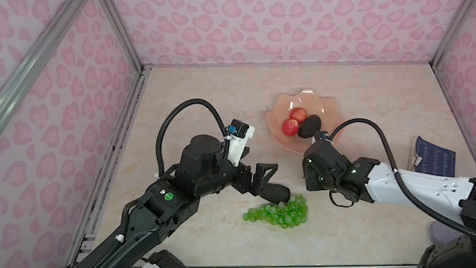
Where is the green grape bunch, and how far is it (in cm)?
(292, 212), 81.9 cm
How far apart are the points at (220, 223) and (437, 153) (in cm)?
68.7
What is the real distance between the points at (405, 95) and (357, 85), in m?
0.17
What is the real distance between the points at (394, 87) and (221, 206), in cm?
75.8
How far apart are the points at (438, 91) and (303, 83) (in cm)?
49.7
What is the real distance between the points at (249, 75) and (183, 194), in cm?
69.5
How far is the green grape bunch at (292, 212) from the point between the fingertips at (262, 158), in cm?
19.0
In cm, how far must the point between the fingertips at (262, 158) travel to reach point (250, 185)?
9.4
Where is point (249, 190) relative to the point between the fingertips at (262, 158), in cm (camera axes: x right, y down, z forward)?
-2.5, 5.2, -7.8
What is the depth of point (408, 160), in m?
0.96
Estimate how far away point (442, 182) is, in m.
0.51
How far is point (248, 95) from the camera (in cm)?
114.0
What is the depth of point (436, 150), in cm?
97.3
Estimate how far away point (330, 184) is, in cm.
70.6
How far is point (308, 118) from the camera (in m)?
1.02
